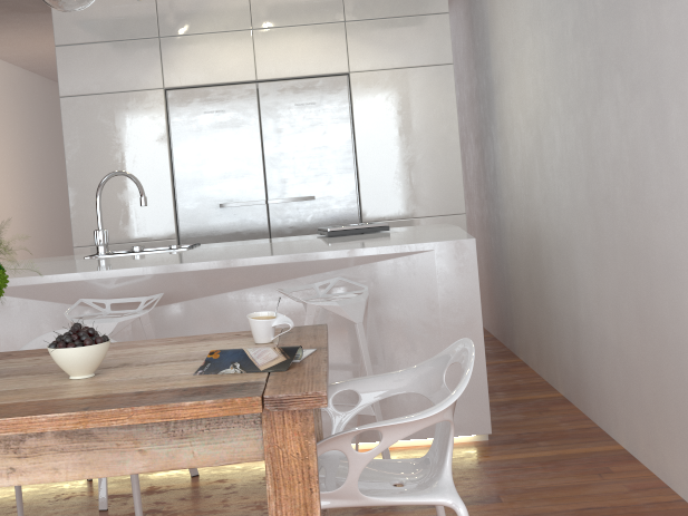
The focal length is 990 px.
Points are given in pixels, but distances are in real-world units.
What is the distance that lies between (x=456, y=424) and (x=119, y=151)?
2892 mm

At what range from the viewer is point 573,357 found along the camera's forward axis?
469 cm

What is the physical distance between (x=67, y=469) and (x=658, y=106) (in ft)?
7.13

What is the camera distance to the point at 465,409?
164 inches

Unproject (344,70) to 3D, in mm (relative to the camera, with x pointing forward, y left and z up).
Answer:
(5951, 0, 1137)

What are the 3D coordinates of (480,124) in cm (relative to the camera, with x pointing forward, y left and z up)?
(675, -93, 92)

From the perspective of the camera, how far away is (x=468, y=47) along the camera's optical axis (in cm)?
692

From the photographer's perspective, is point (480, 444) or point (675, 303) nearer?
point (675, 303)

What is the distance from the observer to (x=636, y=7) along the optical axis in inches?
130

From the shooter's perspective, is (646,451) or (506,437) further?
(506,437)

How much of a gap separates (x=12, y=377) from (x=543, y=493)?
6.37 ft

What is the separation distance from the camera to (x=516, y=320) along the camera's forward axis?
6.07 metres

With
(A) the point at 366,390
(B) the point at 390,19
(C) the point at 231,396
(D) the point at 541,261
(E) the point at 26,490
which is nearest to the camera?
(C) the point at 231,396

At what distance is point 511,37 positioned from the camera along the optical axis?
17.8 ft

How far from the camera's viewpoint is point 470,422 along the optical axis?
416 centimetres

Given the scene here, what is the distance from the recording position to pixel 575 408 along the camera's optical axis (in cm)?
471

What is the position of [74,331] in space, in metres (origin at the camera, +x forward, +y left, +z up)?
(2.30, 0.63, -0.17)

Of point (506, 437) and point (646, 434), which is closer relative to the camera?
point (646, 434)

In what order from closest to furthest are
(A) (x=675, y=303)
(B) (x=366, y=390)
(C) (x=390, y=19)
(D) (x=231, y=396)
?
(D) (x=231, y=396), (B) (x=366, y=390), (A) (x=675, y=303), (C) (x=390, y=19)

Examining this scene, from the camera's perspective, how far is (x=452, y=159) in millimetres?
5997

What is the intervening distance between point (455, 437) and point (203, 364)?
2205 mm

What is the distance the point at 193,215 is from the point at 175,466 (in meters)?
4.11

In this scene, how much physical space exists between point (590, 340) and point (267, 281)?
144cm
